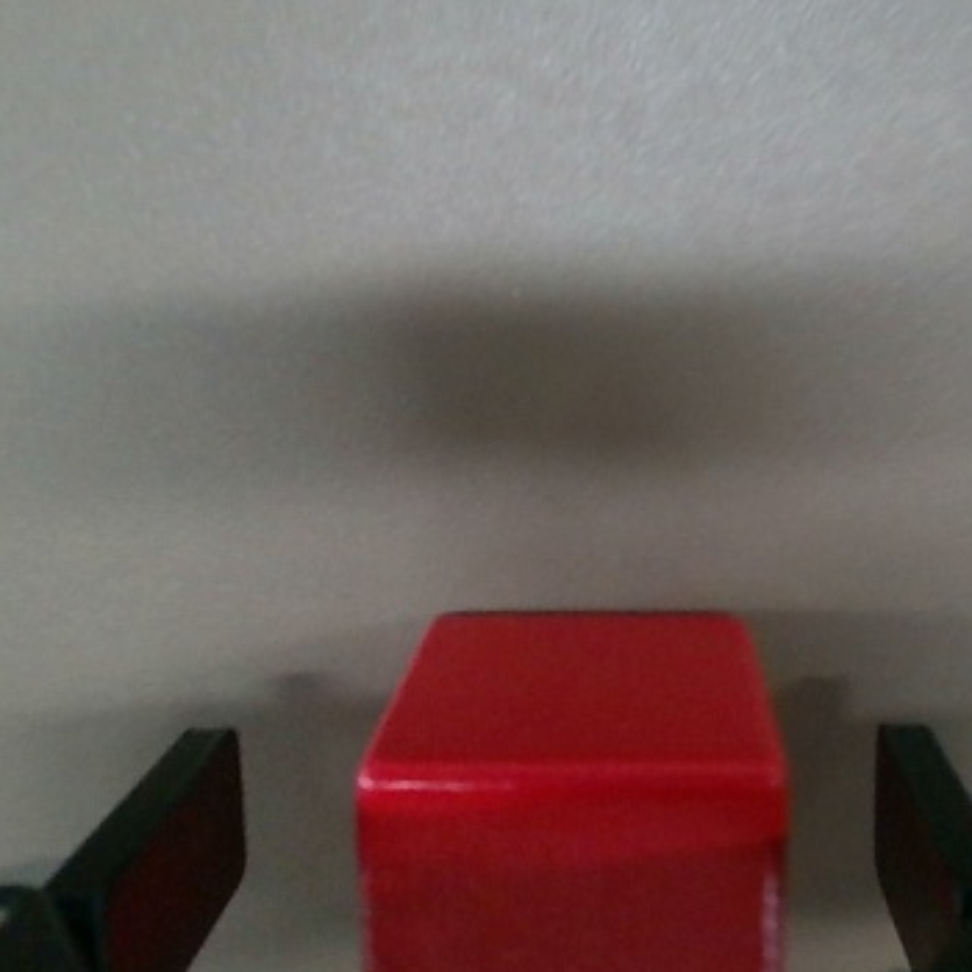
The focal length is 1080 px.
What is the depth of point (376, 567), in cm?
15.3
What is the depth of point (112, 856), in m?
0.117
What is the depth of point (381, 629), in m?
0.154
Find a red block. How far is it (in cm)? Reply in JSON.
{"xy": [573, 798], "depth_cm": 11.3}
